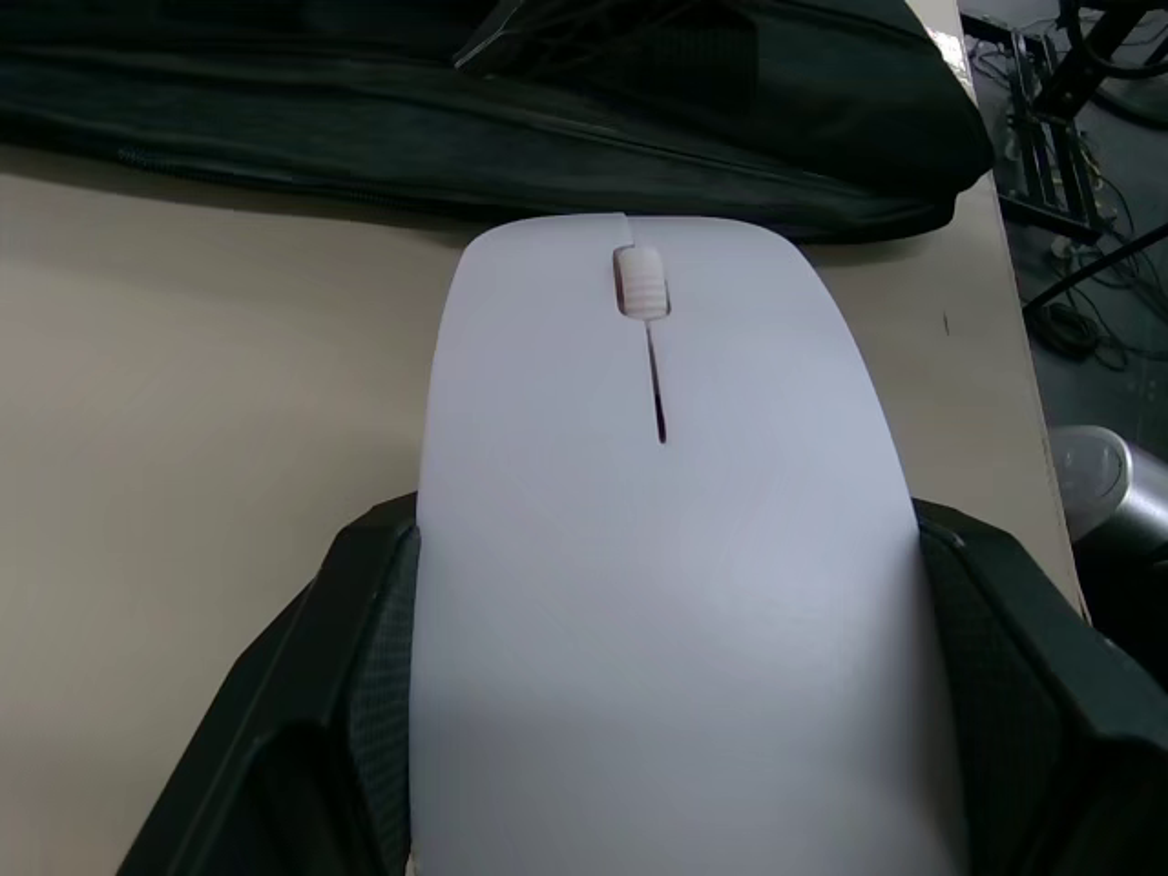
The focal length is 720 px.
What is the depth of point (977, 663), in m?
0.068
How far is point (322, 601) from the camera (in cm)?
6.7
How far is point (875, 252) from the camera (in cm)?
25.2
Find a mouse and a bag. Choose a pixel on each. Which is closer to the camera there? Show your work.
Mouse: at (679, 670), depth ~ 7.0 cm
Bag: at (813, 119), depth ~ 23.3 cm
Comparison: 7.0 < 23.3
Closer: mouse
